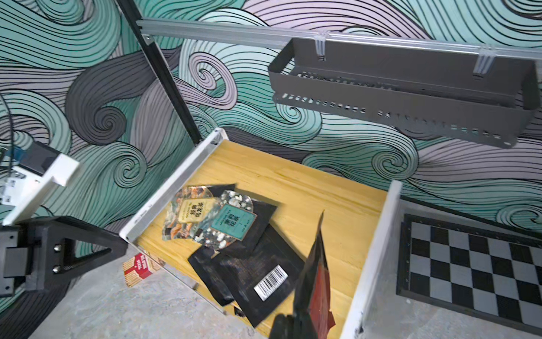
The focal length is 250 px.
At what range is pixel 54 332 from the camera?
62.2 centimetres

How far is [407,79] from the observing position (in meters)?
0.451

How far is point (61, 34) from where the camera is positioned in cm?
61.6

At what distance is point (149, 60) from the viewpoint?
0.793 meters

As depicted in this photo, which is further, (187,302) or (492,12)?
(187,302)

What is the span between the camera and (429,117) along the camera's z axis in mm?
357

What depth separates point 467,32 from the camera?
395 mm

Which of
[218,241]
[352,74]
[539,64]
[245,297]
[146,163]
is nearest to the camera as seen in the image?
[245,297]

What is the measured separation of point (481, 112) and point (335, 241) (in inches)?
10.12

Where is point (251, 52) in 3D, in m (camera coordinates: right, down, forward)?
(-0.045, -0.268, 0.639)

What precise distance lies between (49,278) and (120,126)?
0.574m

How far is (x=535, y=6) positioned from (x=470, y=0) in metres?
0.082

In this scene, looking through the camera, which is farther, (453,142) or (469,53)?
(453,142)

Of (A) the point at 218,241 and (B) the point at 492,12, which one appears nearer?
(A) the point at 218,241

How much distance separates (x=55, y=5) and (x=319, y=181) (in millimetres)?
689

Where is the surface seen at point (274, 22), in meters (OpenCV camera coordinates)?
(0.010, -0.292, 0.552)

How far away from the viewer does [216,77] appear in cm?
75.1

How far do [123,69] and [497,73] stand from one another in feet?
2.800

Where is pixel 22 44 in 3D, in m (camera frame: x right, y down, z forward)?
(-0.511, -0.238, 0.569)

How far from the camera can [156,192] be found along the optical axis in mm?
351

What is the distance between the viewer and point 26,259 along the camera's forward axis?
0.874ft

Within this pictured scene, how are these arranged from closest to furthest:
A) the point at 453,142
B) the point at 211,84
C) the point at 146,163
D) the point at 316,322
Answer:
the point at 316,322 < the point at 453,142 < the point at 211,84 < the point at 146,163

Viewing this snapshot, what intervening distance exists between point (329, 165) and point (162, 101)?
57.7cm
